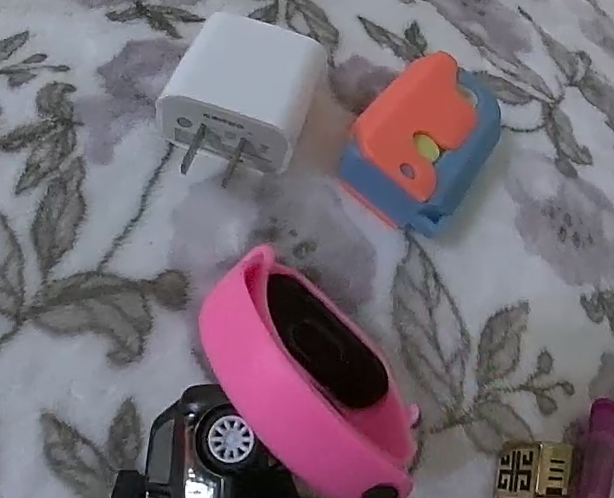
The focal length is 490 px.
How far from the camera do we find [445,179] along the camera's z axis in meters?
0.144

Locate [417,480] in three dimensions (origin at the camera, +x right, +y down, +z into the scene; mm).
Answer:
(34, 63, 127)

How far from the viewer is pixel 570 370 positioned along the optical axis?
15.6cm

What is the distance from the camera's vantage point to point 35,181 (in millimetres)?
133

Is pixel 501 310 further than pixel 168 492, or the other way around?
pixel 501 310

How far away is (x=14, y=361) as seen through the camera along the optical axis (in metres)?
0.111

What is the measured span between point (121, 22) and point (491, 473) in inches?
7.96

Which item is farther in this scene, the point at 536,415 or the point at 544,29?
the point at 544,29

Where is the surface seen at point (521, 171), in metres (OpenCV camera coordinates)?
(0.087, -0.034, 0.184)

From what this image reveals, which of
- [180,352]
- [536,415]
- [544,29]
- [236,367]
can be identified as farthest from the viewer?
[544,29]

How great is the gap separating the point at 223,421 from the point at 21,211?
0.089 metres

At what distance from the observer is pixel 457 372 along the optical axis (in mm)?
143

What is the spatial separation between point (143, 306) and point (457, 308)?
95mm

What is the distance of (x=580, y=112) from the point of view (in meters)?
0.215

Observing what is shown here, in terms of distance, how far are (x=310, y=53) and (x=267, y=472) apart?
0.122 meters

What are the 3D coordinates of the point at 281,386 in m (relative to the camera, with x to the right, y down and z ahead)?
(-0.004, 0.024, 0.085)

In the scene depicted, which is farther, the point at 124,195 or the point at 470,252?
the point at 470,252

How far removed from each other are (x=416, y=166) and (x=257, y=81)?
51 mm

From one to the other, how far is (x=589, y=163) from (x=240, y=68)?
0.533 feet

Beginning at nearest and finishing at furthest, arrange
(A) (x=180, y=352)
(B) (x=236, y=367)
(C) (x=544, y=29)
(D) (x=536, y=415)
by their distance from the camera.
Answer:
1. (B) (x=236, y=367)
2. (A) (x=180, y=352)
3. (D) (x=536, y=415)
4. (C) (x=544, y=29)

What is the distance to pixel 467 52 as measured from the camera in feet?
0.674

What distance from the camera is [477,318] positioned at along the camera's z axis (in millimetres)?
152

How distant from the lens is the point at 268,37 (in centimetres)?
14.7
